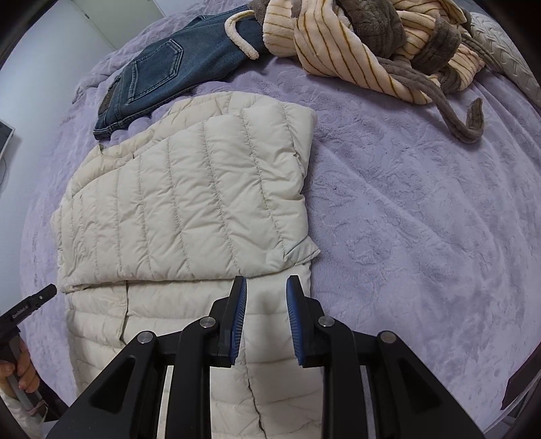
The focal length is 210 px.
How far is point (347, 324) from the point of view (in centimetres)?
14.5

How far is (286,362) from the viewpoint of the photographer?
0.13 metres

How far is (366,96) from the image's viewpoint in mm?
203

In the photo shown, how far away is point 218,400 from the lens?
129 mm

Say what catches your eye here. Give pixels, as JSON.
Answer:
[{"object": "striped robe", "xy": [372, 44]}]

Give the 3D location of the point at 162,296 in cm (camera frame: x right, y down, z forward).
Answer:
(-9.5, 6.0, 16.7)

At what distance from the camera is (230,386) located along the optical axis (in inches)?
5.17

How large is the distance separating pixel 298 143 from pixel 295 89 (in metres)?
0.13

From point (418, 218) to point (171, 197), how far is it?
0.22 metres

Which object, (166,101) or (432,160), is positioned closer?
(432,160)

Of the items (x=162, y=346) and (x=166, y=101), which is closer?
(x=162, y=346)

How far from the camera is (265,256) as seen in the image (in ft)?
0.50

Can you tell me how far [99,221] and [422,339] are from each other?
0.35 meters

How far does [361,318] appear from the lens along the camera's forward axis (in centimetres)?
14.5

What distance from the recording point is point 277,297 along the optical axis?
0.467 ft

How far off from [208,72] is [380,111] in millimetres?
259

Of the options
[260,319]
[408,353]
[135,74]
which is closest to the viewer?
[408,353]

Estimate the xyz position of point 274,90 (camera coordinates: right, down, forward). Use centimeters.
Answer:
(1.2, -19.2, 23.8)
